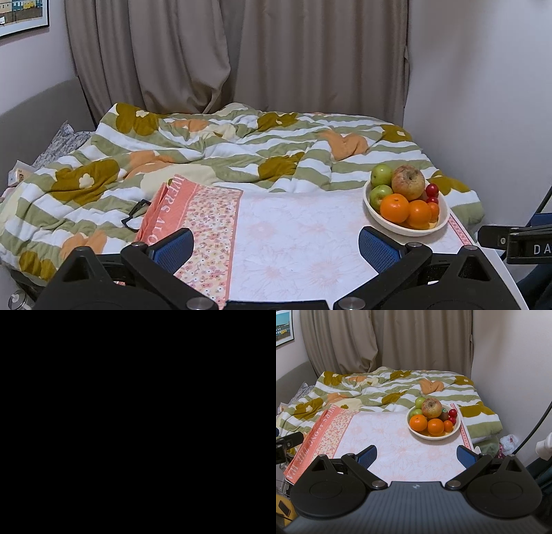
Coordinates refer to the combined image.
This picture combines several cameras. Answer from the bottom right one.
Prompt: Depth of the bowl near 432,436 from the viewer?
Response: about 16.8 in

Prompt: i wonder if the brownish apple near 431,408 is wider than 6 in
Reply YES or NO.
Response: NO

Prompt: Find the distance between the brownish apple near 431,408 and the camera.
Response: about 16.7 in

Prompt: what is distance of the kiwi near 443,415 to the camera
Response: about 18.3 in

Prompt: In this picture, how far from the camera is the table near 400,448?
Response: about 16.0 in

